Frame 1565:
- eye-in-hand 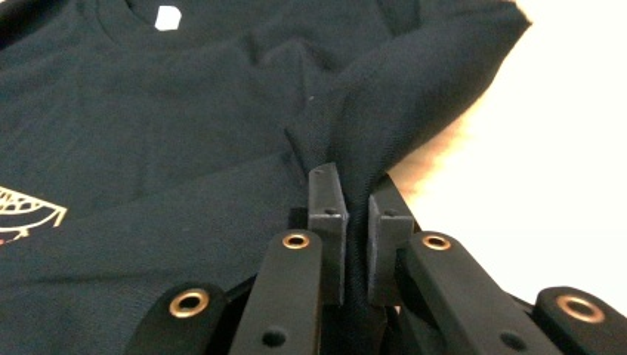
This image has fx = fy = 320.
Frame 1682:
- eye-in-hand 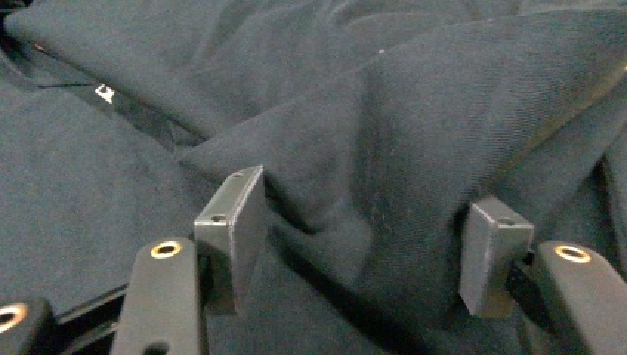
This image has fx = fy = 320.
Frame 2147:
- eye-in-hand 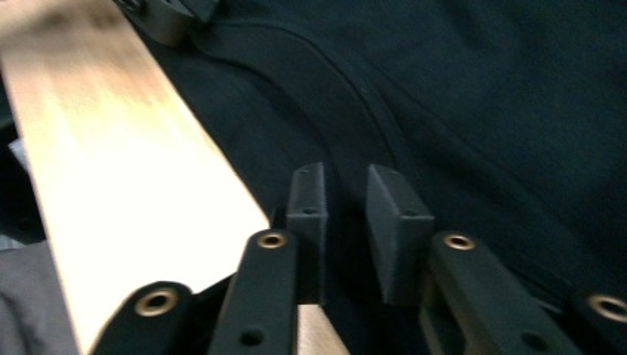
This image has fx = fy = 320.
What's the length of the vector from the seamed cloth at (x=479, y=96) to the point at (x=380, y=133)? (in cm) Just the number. 4
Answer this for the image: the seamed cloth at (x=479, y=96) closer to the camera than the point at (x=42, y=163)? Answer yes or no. yes
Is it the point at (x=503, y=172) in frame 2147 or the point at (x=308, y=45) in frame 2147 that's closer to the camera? point at (x=503, y=172) in frame 2147
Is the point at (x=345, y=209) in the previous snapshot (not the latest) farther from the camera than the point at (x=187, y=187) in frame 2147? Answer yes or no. no
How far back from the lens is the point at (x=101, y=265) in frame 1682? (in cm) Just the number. 13
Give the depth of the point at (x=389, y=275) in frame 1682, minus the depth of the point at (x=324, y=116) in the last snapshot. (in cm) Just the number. -7
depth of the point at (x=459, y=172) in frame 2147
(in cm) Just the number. 12
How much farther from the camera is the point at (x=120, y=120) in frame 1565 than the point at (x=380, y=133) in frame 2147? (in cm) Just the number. 4
